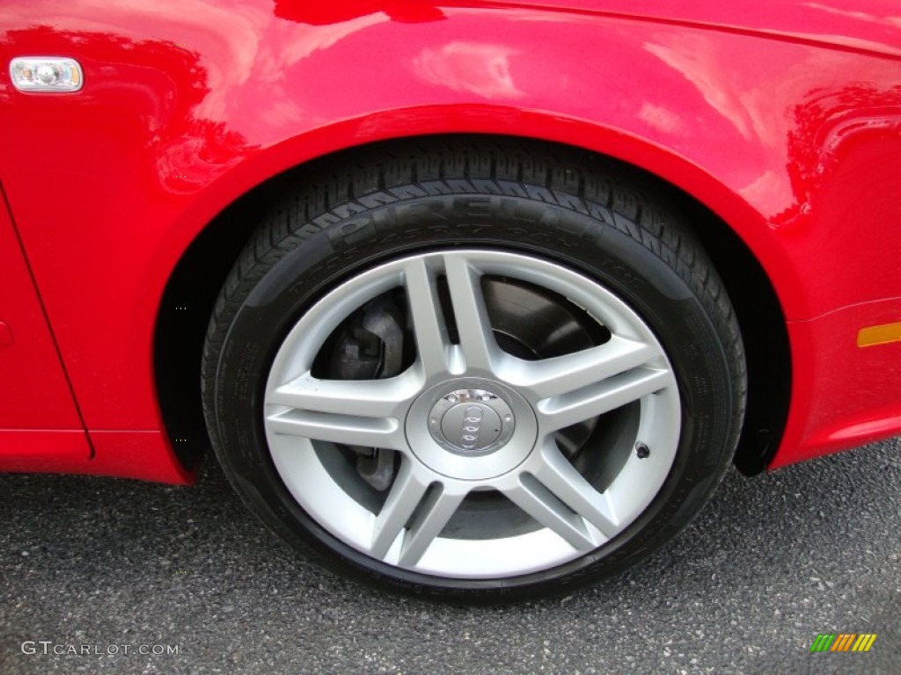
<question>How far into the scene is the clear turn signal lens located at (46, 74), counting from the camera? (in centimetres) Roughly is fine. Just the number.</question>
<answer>139</answer>
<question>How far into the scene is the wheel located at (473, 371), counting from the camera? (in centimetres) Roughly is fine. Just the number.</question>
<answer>155</answer>
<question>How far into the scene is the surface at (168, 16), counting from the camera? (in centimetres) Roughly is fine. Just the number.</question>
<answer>139</answer>
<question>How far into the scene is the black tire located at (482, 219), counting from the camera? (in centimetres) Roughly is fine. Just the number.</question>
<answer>145</answer>
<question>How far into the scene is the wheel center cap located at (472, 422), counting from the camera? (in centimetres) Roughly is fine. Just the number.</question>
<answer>159</answer>
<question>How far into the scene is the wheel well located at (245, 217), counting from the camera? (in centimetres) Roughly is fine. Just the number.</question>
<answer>157</answer>
